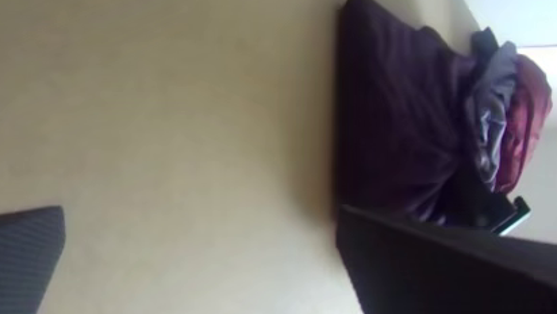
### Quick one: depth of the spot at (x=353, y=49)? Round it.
I'd say 15 inches.

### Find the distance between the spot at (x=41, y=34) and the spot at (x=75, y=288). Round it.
My estimate is 5 inches.

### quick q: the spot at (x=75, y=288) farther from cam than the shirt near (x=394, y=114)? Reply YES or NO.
NO.

